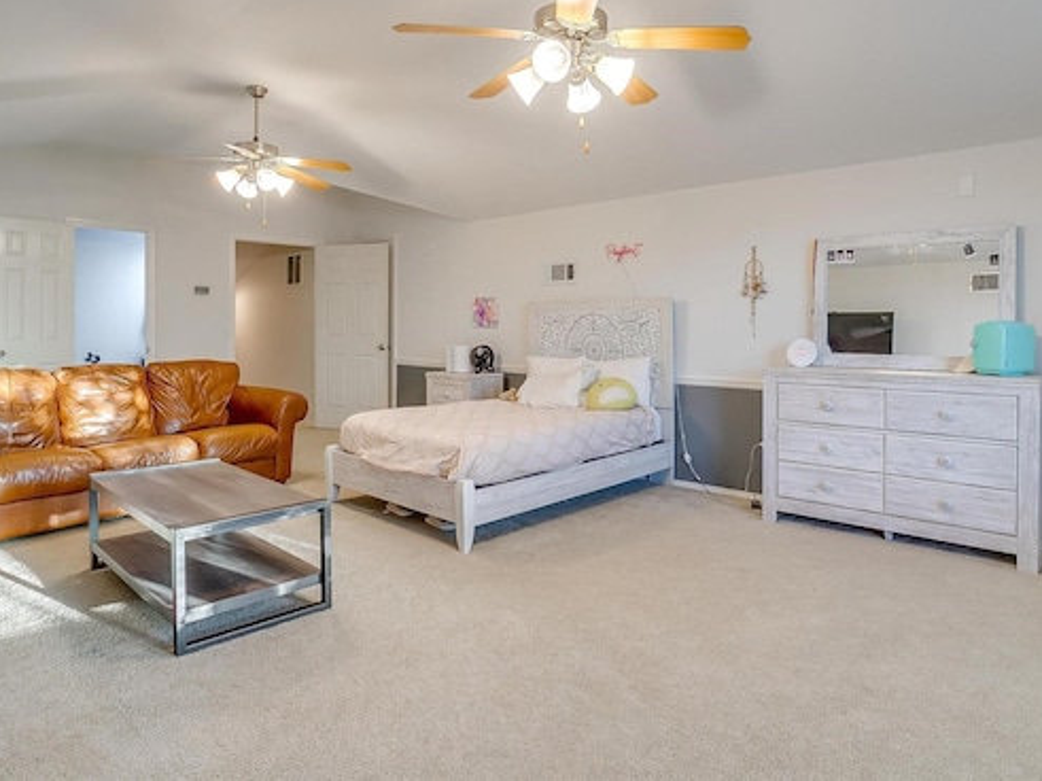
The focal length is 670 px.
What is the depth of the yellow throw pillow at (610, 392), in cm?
472.7
